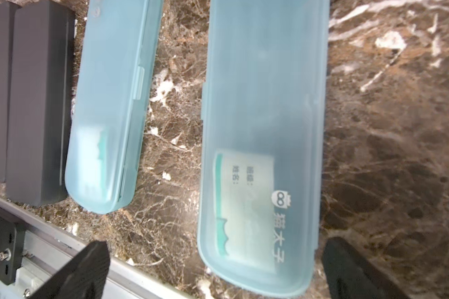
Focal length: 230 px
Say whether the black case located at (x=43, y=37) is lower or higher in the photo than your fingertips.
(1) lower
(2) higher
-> (2) higher
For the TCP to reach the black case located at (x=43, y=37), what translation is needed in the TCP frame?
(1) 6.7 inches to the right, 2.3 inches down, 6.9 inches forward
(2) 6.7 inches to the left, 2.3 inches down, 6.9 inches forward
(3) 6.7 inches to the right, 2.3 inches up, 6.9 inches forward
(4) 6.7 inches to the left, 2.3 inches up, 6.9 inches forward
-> (4) 6.7 inches to the left, 2.3 inches up, 6.9 inches forward
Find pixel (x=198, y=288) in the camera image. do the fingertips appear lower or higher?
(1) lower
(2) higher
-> (2) higher
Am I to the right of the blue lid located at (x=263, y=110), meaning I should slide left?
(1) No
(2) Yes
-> (1) No
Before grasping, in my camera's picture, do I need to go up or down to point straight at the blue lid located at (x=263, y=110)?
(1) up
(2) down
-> (1) up
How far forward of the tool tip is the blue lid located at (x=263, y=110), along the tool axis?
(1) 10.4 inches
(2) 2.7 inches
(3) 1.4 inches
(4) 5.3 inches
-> (2) 2.7 inches
